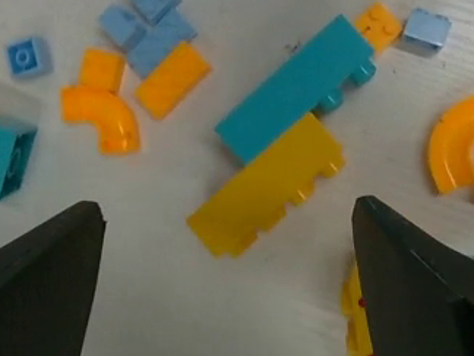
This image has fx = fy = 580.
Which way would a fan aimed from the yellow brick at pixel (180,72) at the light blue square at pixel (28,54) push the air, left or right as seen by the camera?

left

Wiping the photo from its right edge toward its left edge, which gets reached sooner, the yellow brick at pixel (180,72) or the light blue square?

the yellow brick

